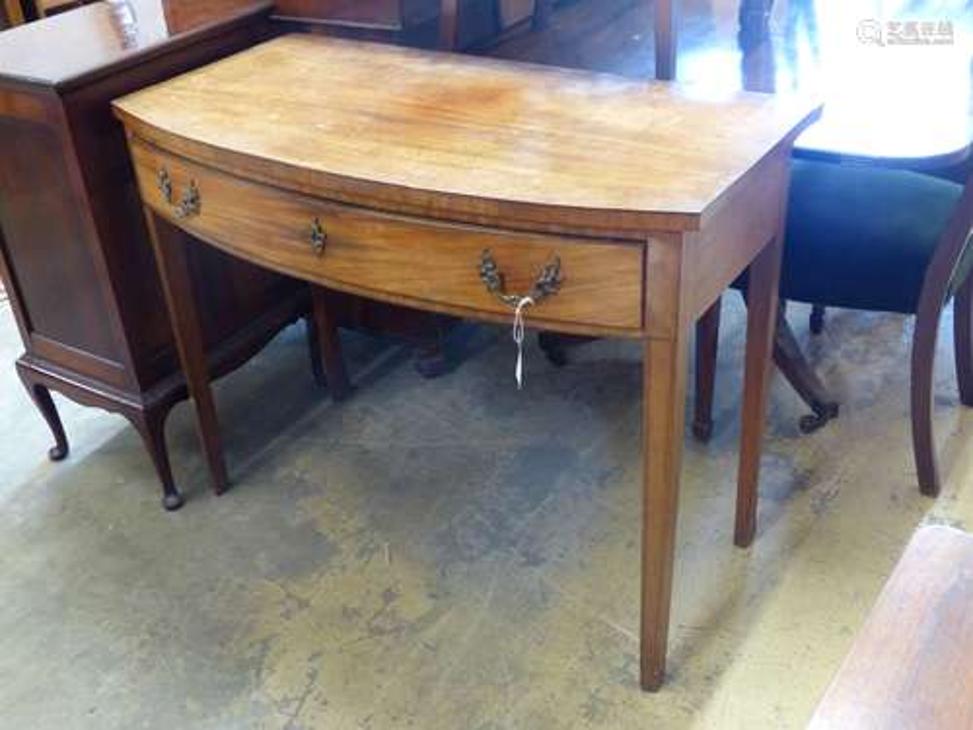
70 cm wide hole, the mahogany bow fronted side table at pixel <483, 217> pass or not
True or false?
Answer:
false
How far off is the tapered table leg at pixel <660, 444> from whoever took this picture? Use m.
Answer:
2.40 m
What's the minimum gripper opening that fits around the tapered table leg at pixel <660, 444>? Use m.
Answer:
0.05 m
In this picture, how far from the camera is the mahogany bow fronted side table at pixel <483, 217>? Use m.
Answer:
2.28 m
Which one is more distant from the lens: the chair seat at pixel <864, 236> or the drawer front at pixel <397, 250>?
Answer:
the chair seat
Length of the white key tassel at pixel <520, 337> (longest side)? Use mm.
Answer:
135 mm
